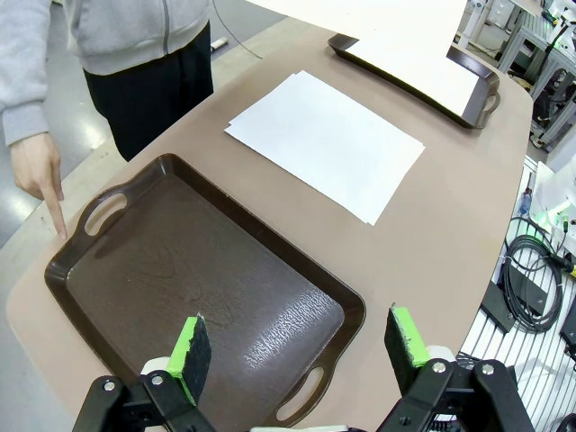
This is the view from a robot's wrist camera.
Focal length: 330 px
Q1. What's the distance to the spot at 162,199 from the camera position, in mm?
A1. The camera sees the spot at 162,199 at a depth of 475 millimeters.

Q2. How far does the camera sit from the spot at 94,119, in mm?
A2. Seen from the camera, the spot at 94,119 lies at a depth of 1736 millimeters.

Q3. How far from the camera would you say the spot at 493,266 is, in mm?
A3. The camera is separated from the spot at 493,266 by 458 millimeters.

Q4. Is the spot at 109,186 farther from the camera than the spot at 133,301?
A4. yes

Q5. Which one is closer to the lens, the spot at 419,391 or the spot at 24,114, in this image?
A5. When the spot at 419,391 and the spot at 24,114 are compared by distance to the camera, the closer is the spot at 419,391.

